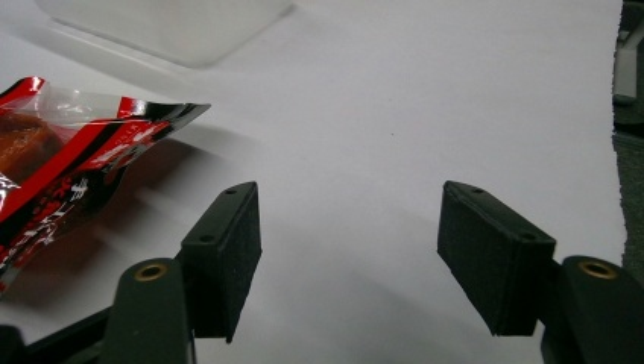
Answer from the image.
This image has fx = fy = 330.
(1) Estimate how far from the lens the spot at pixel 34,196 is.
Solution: 5.9 in
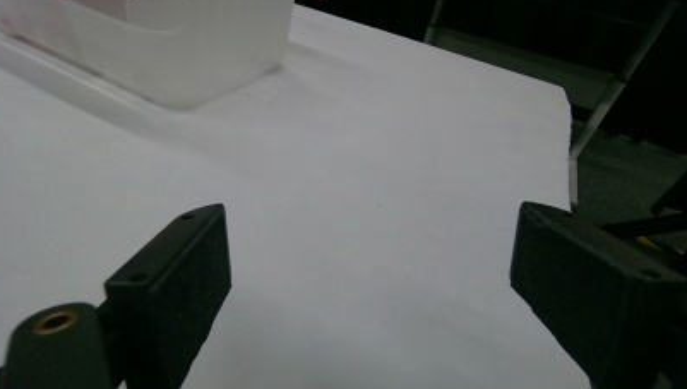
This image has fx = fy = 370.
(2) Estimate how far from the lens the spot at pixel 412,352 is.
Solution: 5.7 in
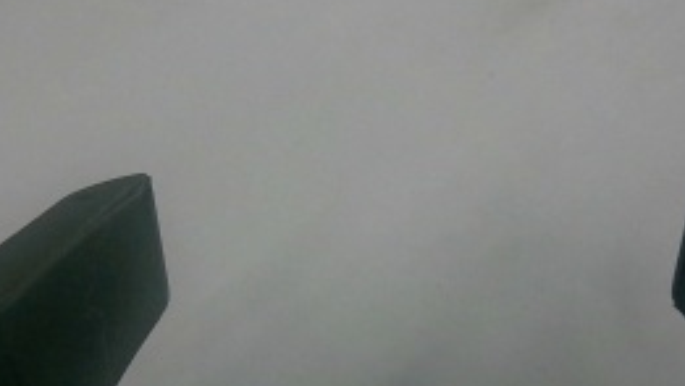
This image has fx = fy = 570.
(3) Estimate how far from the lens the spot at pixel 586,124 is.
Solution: 6.3 in
